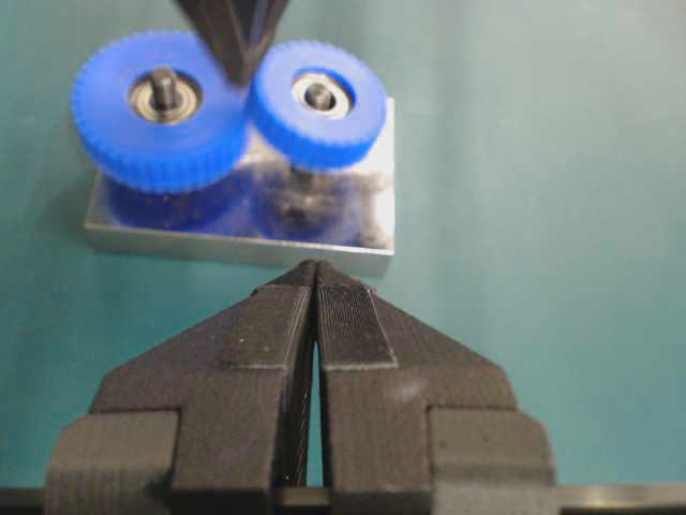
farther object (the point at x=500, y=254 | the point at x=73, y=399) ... the point at x=500, y=254
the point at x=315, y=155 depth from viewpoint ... 10.7 in
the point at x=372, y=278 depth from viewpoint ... 13.0 in
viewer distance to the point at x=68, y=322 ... 12.0 in
